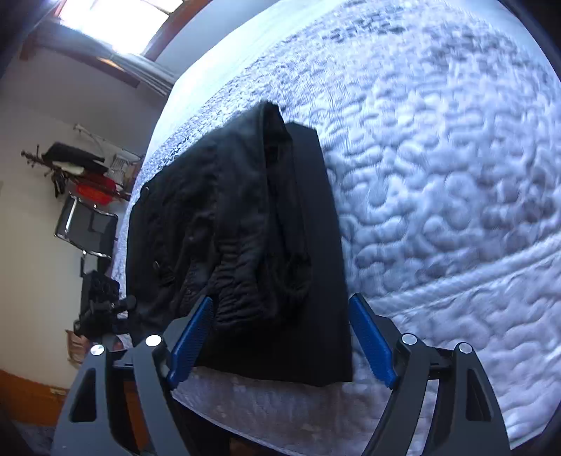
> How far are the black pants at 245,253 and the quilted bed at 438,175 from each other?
145 mm
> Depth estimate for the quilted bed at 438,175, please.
120 mm
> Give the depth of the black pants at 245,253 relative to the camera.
126 mm
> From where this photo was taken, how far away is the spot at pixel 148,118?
1827 mm
